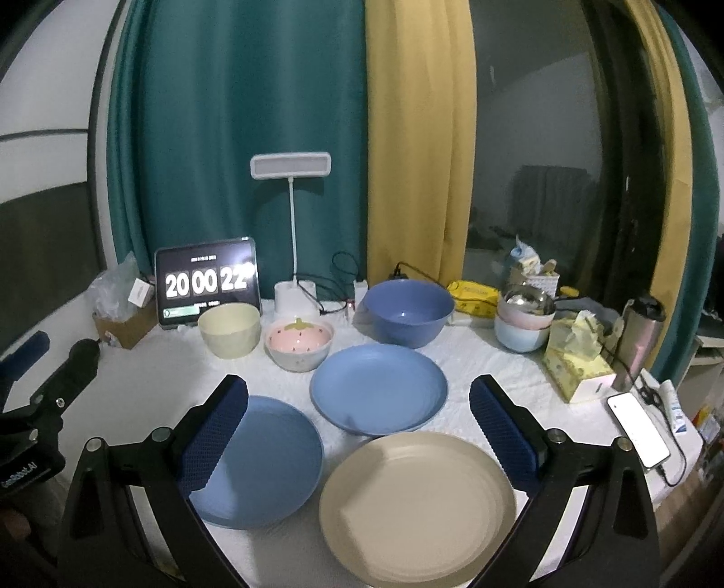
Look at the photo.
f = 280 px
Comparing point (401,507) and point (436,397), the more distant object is point (436,397).
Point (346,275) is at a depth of 65.6 centimetres.
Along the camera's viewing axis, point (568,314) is 39.2 centimetres out.
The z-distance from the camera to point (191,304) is 53.3 centimetres.
